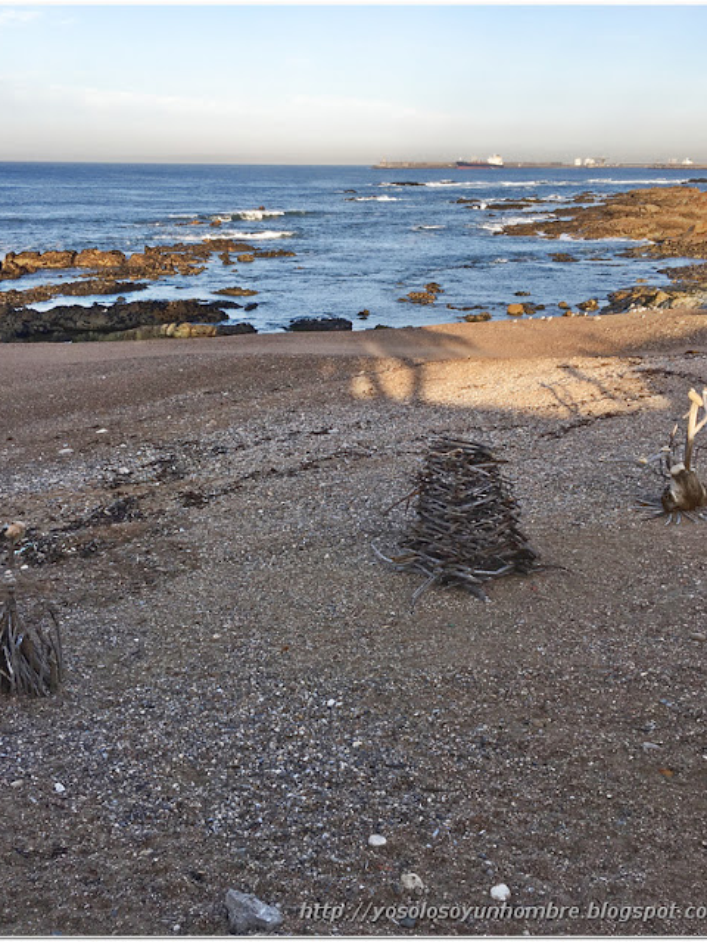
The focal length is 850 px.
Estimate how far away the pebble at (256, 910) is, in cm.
356.1
